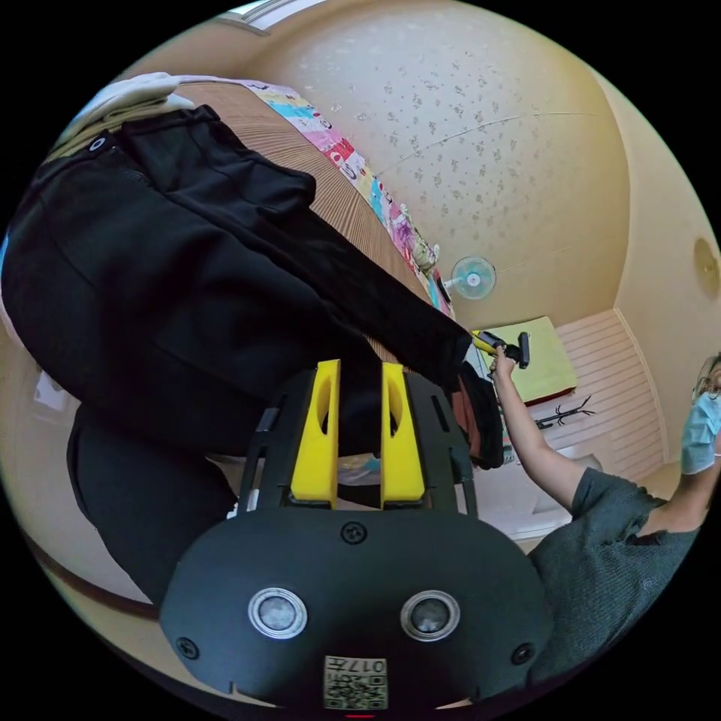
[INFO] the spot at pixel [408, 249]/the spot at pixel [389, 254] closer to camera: The spot at pixel [389, 254].
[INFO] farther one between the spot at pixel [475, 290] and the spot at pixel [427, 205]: The spot at pixel [475, 290].
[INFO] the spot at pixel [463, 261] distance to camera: 1.42 m.
